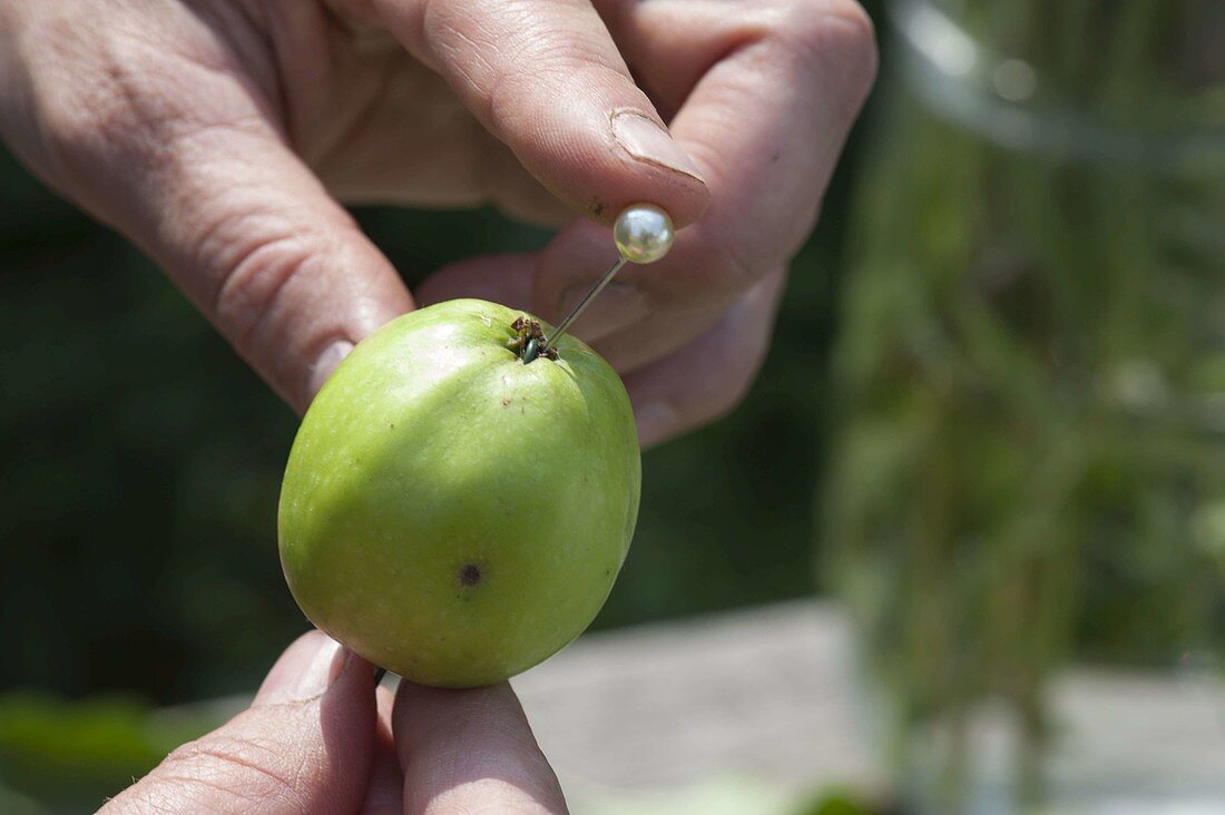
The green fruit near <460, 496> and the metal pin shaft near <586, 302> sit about 3 cm from each other.
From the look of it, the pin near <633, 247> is 29 cm from the camera.
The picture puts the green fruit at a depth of 28 cm.
